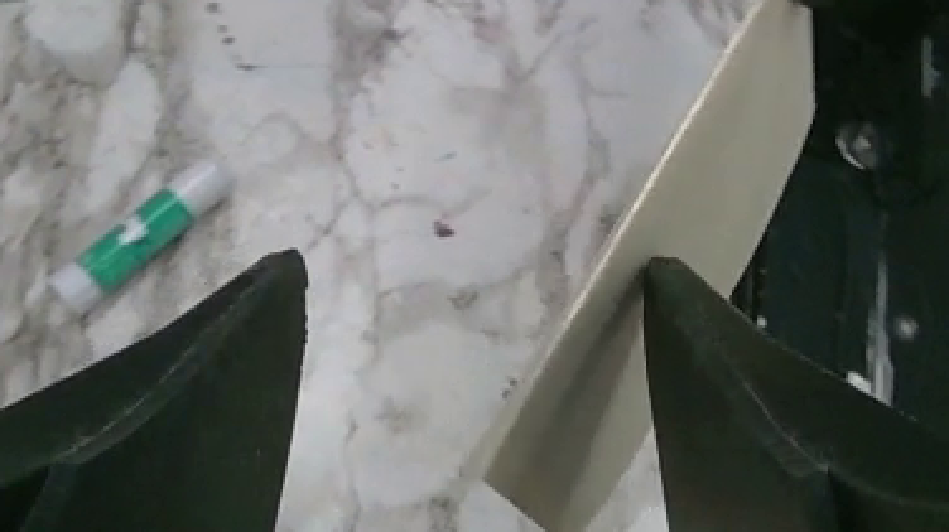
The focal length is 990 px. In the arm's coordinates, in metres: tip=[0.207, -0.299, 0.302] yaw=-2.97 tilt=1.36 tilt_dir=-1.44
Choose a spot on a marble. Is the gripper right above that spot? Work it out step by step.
Marble: pixel (435, 79)
Where the gripper would land: (366, 523)
Offset right in the image ≈ 0.020 m
Offset up in the image ≈ 0.207 m
Image right, in the arm's axes = (cos(yaw), sin(yaw)) = (cos(-2.97), sin(-2.97)) = (-0.985, -0.171)
Image up, in the arm's axes = (-sin(yaw), cos(yaw)) = (0.171, -0.985)
Move = offset right · image right + offset up · image up = 0.020 · (-0.985, -0.171) + 0.207 · (0.171, -0.985) = (0.016, -0.207) m
New position = tip + move = (0.207, -0.299) + (0.016, -0.207) = (0.223, -0.506) m
Distance to move = √(0.016² + (-0.207)²) = 0.208 m
Lined up (within 0.02 m)? 0.208 ≥ 0.02, so no
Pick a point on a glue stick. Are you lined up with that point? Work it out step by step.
Glue stick: pixel (165, 218)
Where the gripper would land: (366, 523)
Offset right in the image ≈ -0.093 m
Offset up in the image ≈ 0.116 m
Image right, in the arm's axes = (cos(yaw), sin(yaw)) = (cos(-2.97), sin(-2.97)) = (-0.985, -0.171)
Image up, in the arm's axes = (-sin(yaw), cos(yaw)) = (0.171, -0.985)
Move = offset right · image right + offset up · image up = -0.093 · (-0.985, -0.171) + 0.116 · (0.171, -0.985) = (0.111, -0.098) m
New position = tip + move = (0.207, -0.299) + (0.111, -0.098) = (0.318, -0.397) m
Distance to move = √(0.111² + (-0.098)²) = 0.148 m
Lined up (within 0.02 m)? 0.148 ≥ 0.02, so no
